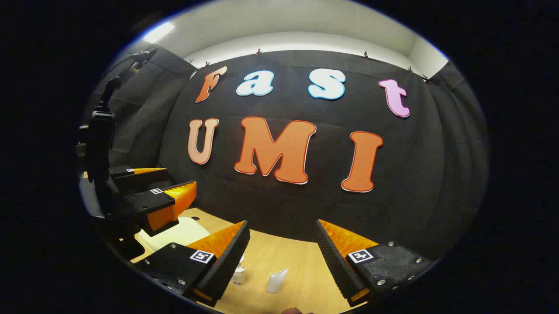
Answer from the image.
The range from the camera to the spot at (219, 62) is 78.5 centimeters.
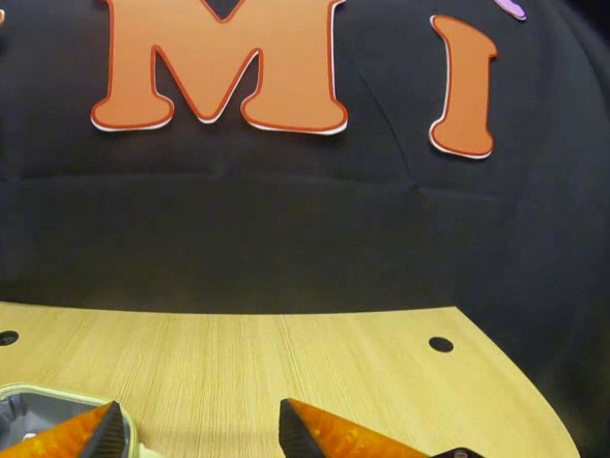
The range from the camera to the spot at (444, 433) is 37.4 centimeters.
